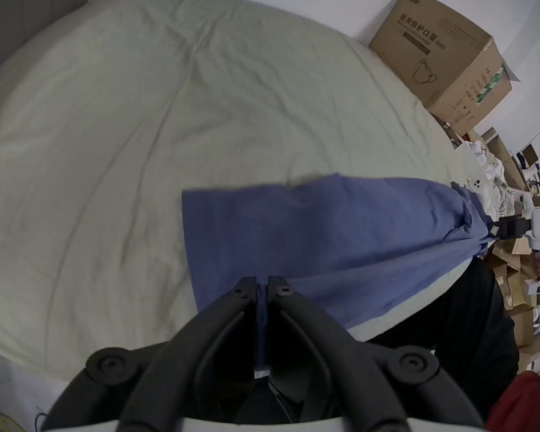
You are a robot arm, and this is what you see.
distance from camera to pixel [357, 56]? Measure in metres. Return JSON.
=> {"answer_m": 0.611}
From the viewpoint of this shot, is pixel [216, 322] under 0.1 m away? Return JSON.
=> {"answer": true}
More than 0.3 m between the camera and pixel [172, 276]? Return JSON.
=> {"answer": false}
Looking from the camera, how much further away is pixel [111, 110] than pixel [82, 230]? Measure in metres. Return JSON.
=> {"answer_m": 0.050}
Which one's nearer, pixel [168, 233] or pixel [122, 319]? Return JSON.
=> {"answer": "pixel [122, 319]"}
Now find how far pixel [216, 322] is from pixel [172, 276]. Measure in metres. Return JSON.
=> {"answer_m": 0.091}
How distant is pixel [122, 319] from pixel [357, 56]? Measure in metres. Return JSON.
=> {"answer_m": 0.950}
